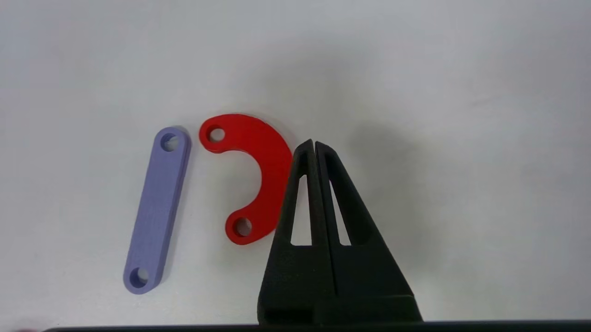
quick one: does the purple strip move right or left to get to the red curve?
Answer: Right
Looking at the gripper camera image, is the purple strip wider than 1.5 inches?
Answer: No
